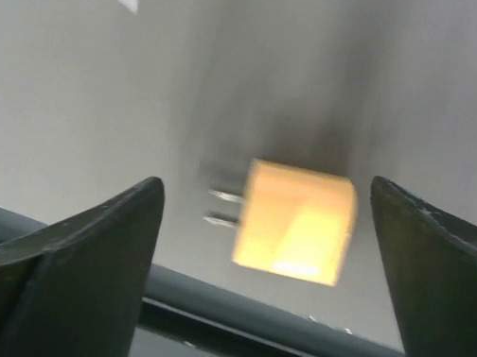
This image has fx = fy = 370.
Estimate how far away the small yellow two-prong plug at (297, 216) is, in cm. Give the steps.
True span ≈ 4.6 cm
Opposite edges: (285, 276), (307, 170)
Span in the image = sqrt((307 - 285)^2 + (276 - 170)^2) = 108 px
Distance from the camera = focal length * true span / span in the image = 370 * 4.6 / 108 = 15.8 cm
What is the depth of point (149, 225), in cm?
12.9
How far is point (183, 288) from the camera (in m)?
0.199
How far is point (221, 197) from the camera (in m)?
0.176
